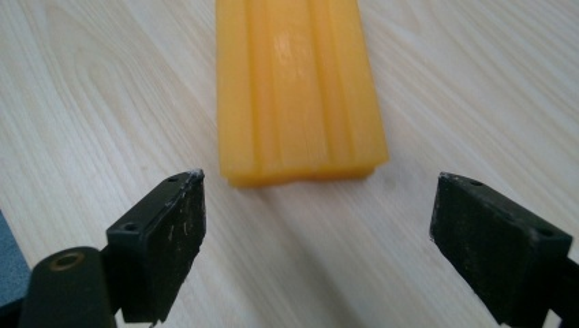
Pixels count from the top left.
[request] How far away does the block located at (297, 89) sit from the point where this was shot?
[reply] 134 millimetres
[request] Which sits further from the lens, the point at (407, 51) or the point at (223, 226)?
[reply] the point at (407, 51)
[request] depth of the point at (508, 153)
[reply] 161 millimetres
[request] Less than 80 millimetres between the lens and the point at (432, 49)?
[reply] nope
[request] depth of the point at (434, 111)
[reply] 167 millimetres
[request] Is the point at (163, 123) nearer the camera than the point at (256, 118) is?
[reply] nope
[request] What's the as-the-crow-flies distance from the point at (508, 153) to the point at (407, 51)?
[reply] 81 millimetres
